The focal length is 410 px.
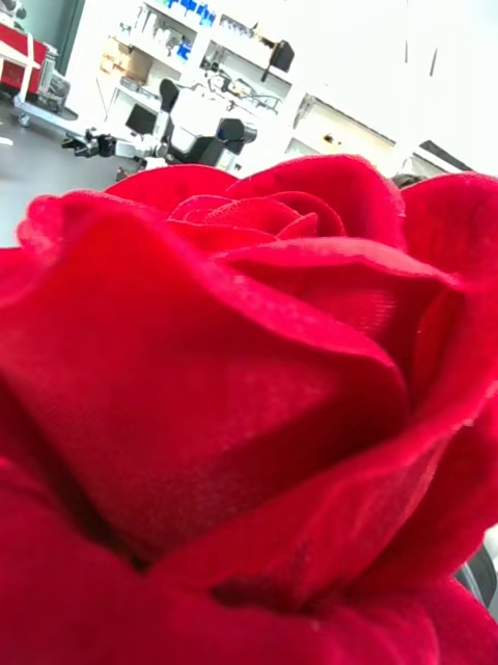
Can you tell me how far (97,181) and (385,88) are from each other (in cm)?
360.6

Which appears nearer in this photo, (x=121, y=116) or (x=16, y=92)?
(x=16, y=92)

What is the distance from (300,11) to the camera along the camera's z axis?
16.409 ft

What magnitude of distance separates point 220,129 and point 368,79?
13.399 ft

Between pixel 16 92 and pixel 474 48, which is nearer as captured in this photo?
pixel 474 48

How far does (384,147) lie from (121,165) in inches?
133.26

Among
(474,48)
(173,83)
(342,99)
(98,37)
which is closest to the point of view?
(173,83)

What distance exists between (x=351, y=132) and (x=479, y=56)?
58.76 inches

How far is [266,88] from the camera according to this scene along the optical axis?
539.7cm

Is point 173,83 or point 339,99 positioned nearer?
point 173,83

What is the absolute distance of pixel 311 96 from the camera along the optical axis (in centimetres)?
518.0

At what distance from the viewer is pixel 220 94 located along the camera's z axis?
1.96 metres

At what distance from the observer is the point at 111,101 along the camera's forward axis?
626.8 cm

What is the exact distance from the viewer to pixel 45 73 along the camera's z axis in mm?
5777

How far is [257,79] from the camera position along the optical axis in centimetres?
540.2

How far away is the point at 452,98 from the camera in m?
4.70

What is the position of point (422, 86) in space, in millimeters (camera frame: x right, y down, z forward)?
(2086, -2918, 4771)

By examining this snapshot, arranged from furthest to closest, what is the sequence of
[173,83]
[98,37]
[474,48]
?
[98,37] > [474,48] > [173,83]

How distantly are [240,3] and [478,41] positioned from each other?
9.738 feet

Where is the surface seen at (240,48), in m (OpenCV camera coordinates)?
(-0.086, -3.775, 5.342)

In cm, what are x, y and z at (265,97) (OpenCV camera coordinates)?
(24.7, -316.5, 542.3)

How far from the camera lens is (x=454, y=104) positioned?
15.461 feet

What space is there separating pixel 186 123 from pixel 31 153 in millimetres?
3009
